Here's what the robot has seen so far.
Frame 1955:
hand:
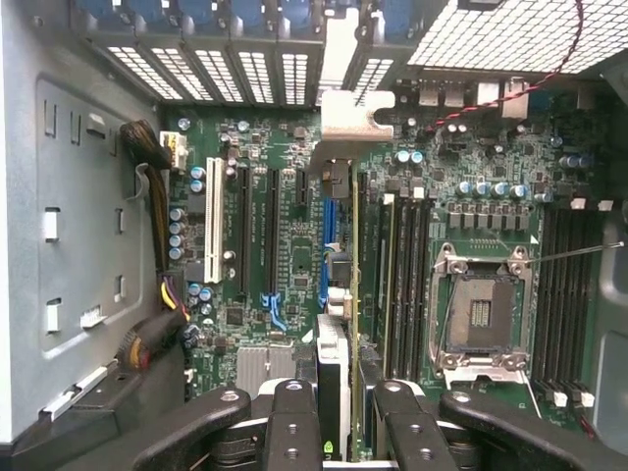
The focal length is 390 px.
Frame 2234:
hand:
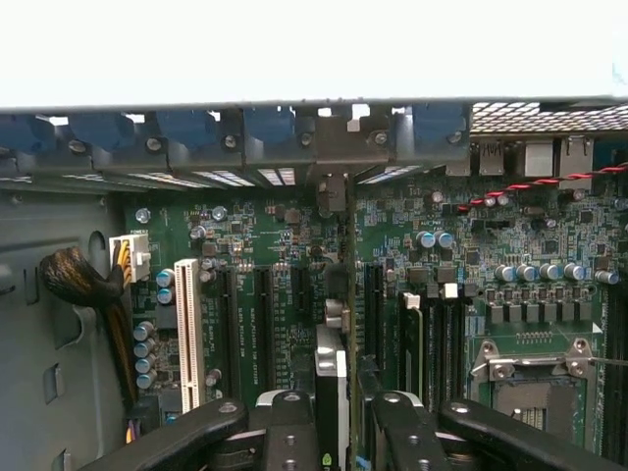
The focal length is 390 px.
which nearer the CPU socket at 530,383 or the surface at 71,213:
the surface at 71,213
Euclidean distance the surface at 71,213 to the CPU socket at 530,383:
26.1 centimetres
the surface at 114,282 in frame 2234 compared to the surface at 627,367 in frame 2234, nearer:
the surface at 114,282 in frame 2234
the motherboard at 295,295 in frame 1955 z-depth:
28.3 centimetres
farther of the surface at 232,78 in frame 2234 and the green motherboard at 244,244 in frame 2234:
the green motherboard at 244,244 in frame 2234
